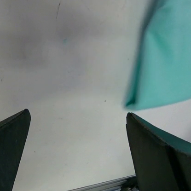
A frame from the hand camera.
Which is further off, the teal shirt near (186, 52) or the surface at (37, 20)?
teal shirt near (186, 52)
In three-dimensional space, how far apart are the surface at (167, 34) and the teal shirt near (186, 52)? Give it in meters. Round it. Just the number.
0.06
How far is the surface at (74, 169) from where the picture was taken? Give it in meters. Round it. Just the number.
0.39
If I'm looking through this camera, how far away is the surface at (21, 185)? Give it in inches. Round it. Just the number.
13
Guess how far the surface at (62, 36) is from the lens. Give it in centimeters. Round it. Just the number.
19
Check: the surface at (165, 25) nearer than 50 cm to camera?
Yes
